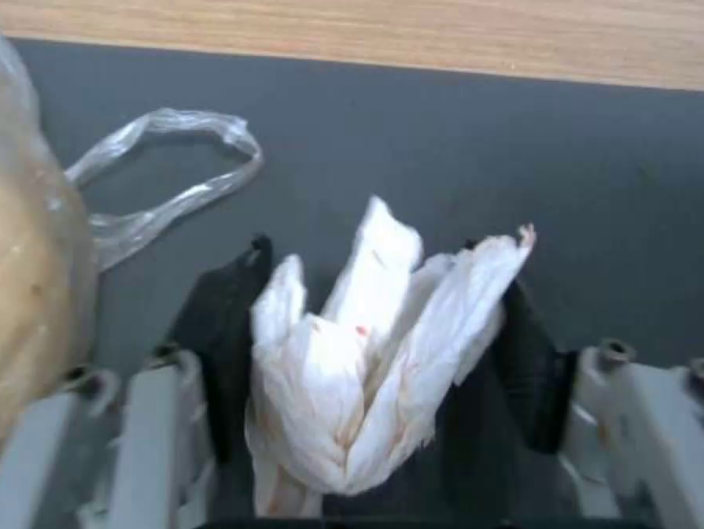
Order the crumpled white tissue at [377, 364] and pixel [593, 153] by distance to the camera: which is closest?
A: the crumpled white tissue at [377, 364]
B: pixel [593, 153]
-> A
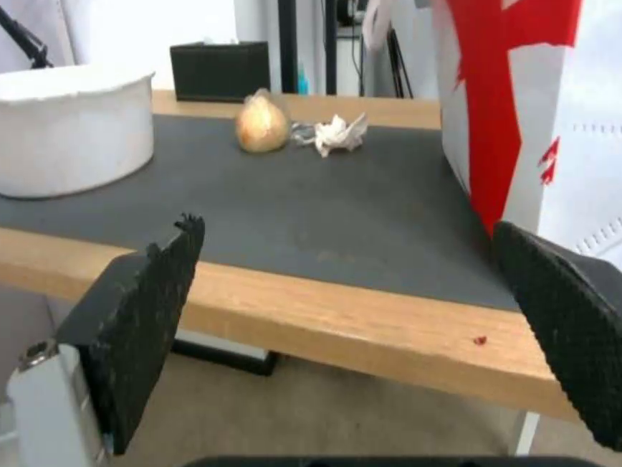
Order the crumpled white tissue at [340, 134] and the bag at [550, 100] by distance to the camera: which is closest?
A: the bag
B: the crumpled white tissue
-> A
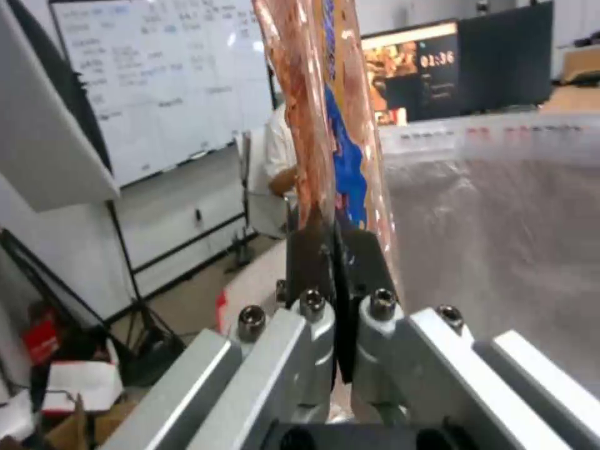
Order pixel [73, 382] and the tray at [319, 125] by distance to the camera: which is closest?
A: pixel [73, 382]
B: the tray at [319, 125]
-> B
